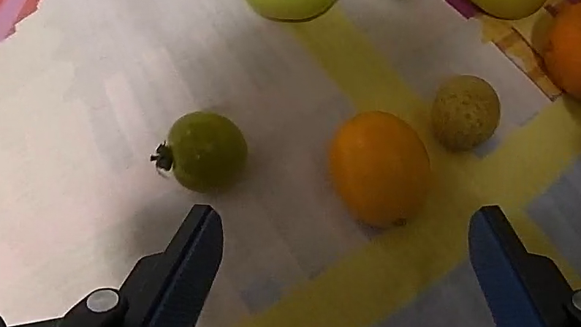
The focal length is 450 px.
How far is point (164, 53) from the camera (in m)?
0.19
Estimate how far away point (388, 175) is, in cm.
13.6
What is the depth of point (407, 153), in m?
0.14
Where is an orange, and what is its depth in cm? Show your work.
Position in the image: (379, 168)
Opposite edges: (351, 119), (412, 219)
Span in the image = √((412 - 351)² + (219 - 119)²) = 117 px
Actual span ≈ 3.8 cm
Depth = focal length · actual span / span in the image = 450 · 3.8 / 117 = 14.6 cm
